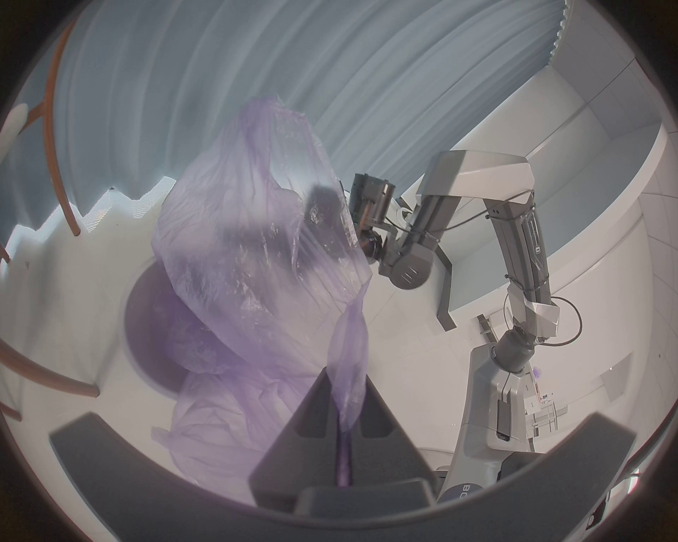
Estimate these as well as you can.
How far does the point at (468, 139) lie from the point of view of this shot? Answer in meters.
1.338 m

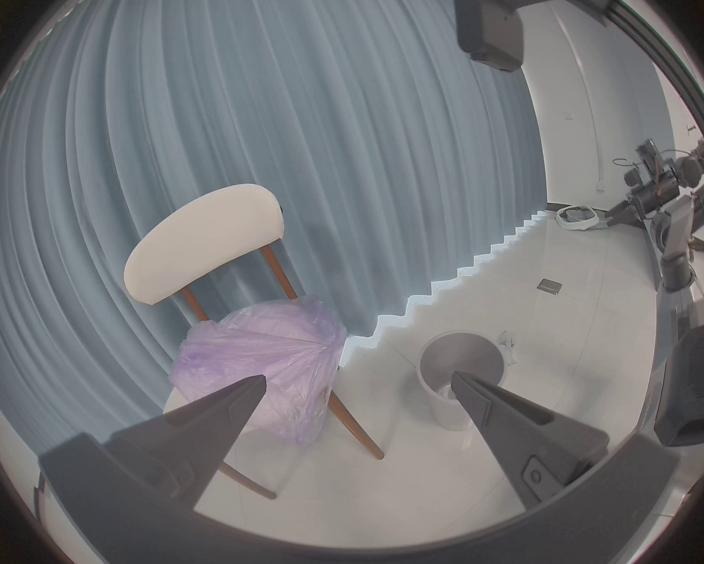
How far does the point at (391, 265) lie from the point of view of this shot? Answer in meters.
0.883 m

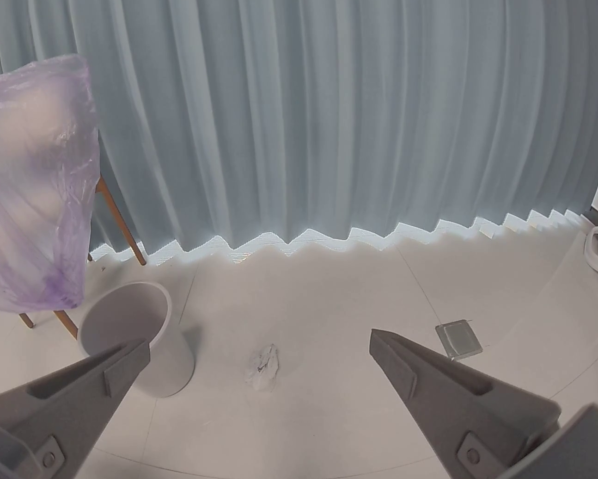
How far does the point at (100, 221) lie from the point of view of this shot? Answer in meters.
0.822 m

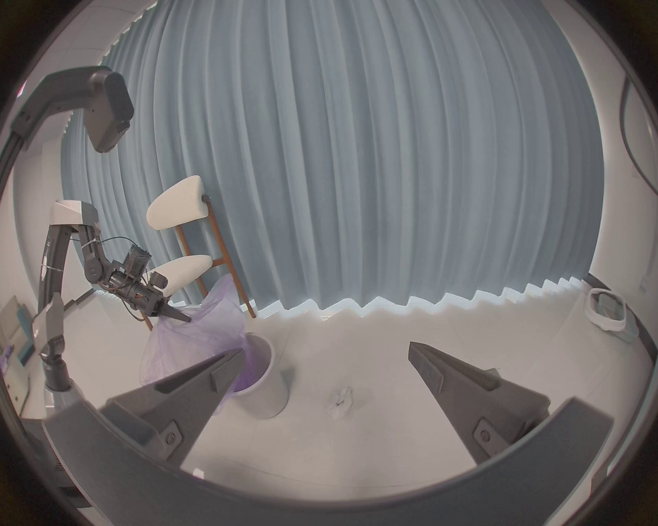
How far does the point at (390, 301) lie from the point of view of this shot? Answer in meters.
0.973 m

